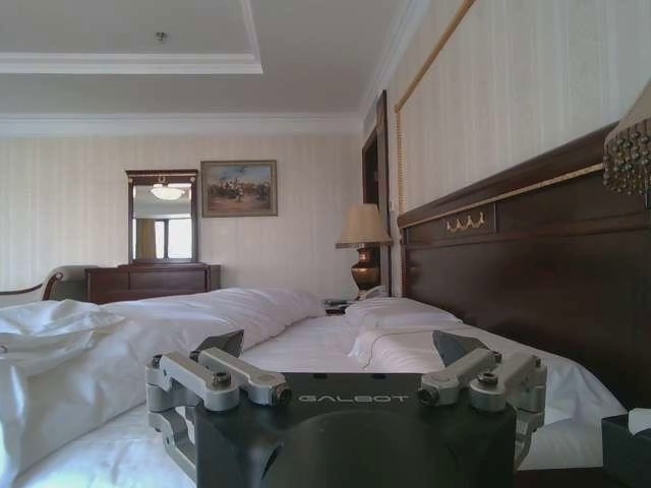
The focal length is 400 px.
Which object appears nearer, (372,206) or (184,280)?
(372,206)

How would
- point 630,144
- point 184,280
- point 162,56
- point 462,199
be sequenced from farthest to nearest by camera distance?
point 184,280, point 162,56, point 462,199, point 630,144

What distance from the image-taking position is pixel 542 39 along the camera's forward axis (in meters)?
1.102

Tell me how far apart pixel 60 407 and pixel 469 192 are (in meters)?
1.366

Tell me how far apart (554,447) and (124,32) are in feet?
10.899

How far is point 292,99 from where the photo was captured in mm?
3745

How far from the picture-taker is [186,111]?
12.985ft

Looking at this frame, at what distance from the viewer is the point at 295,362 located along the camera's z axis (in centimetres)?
130.4

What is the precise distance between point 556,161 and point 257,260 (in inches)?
130.95

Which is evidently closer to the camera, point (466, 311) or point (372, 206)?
point (466, 311)

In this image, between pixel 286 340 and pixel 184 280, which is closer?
pixel 286 340

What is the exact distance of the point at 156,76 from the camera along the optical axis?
3209mm

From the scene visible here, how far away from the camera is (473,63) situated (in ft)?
5.046

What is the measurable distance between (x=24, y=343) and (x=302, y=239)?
3.343 m

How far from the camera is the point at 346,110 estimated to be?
13.236 ft

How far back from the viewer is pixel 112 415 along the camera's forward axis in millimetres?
840

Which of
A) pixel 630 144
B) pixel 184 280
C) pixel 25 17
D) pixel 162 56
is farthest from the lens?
pixel 184 280

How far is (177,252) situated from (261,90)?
1.770 m

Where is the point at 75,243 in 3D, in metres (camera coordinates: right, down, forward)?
(-2.445, -0.040, 3.946)

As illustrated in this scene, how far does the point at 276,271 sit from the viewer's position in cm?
406.5

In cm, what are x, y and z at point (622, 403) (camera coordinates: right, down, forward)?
(61.8, 32.0, 81.3)

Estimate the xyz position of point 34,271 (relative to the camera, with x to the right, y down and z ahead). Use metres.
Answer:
(-2.838, 0.242, 3.908)

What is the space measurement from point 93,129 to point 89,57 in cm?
108.1
